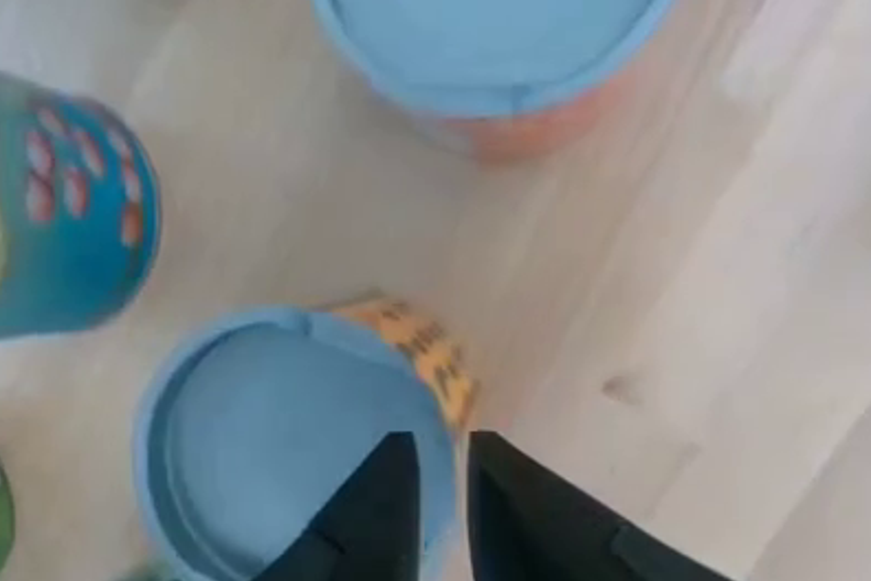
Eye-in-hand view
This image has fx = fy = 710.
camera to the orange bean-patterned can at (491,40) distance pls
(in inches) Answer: ~4.7 inches.
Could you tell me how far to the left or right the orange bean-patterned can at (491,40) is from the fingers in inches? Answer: Right: 0.4 inches.
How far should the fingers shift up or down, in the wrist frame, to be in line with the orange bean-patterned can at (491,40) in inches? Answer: Up: 2.5 inches.
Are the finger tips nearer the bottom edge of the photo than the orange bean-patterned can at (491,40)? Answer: Yes.
